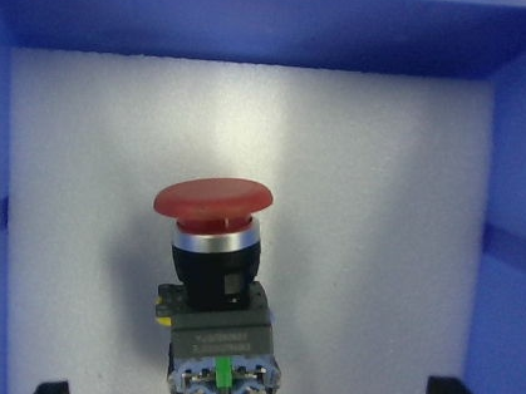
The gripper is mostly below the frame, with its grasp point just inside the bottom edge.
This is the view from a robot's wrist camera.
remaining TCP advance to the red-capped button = 2.2 centimeters
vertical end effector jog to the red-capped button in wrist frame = up by 4.9 centimeters
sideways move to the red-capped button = left by 0.6 centimeters
